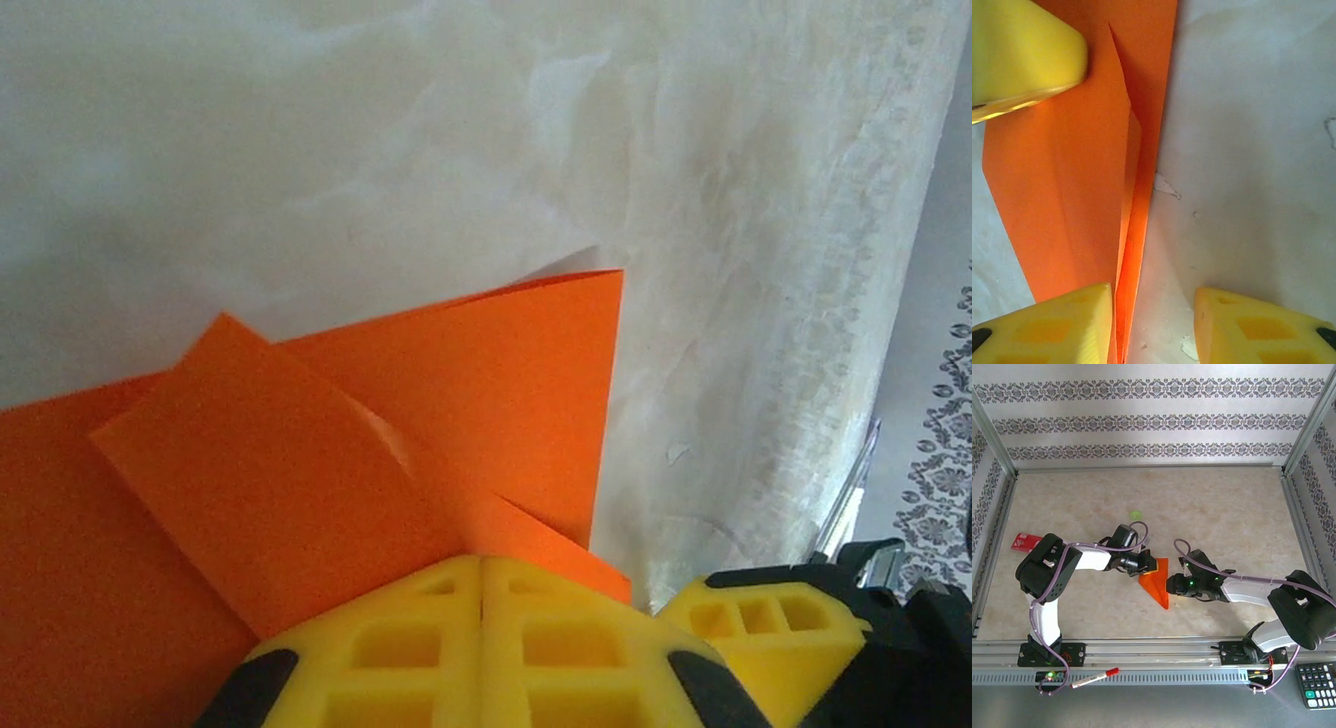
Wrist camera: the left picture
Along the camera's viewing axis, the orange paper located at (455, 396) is 80 millimeters out.
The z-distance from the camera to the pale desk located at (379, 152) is 64 millimeters.
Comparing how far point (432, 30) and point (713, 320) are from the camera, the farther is point (713, 320).
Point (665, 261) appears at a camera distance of 126 millimeters.
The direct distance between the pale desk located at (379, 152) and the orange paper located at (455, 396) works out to 32 millimeters.
